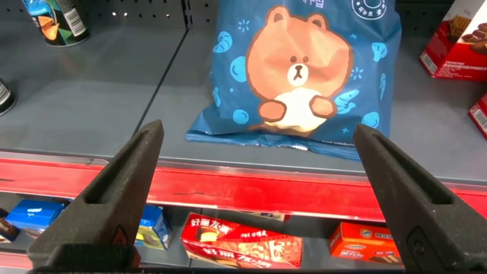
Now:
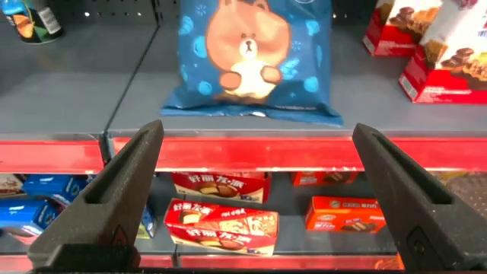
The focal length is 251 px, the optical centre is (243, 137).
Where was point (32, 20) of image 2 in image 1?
[57, 21]
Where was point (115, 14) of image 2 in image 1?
[143, 15]
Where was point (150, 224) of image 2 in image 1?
[165, 235]
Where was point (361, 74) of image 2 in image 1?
[419, 100]
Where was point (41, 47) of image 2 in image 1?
[65, 50]
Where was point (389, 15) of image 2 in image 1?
[463, 32]
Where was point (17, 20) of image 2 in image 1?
[41, 22]
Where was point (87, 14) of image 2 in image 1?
[114, 14]
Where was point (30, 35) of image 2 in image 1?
[54, 37]
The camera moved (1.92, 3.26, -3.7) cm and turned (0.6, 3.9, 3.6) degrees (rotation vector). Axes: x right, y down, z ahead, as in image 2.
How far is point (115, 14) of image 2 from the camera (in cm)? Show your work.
In image 1: (143, 15)
Lens distortion: small
Without the rotation = (143, 15) rotated by (-0.6, -3.9, -3.6) degrees = (115, 22)
Disparity in y = 22 − 14 = 8 px, too small to triangulate
Depth ≈ 41.5 cm
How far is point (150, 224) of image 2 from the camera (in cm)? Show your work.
In image 1: (165, 235)
Lens distortion: small
Without the rotation = (165, 235) rotated by (-0.6, -3.9, -3.6) degrees = (152, 246)
Disparity in y = 246 − 224 = 22 px
Pixels from centre = 246 − 137 = 109 px
Depth = (focal length × move down − pixels from centre × move ahead) / disparity = (251 × 3.26 − 109 × (-3.7)) / 22 = (818.26 − (-403.3)) / 22 = 1221.56 / 22 = 55.5 cm
